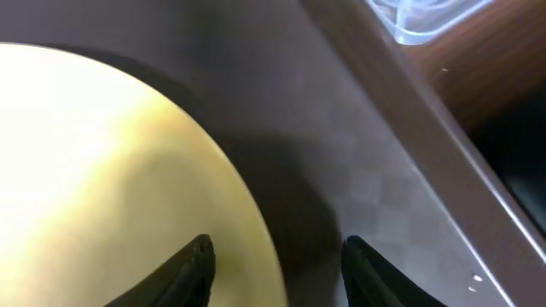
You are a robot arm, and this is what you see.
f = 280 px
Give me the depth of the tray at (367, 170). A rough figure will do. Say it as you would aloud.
Ten centimetres.
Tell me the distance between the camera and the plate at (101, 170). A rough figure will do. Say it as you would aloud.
Ten centimetres.
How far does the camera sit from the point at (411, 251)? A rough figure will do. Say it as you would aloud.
Ten centimetres.
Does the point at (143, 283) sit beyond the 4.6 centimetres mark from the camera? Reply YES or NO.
YES.
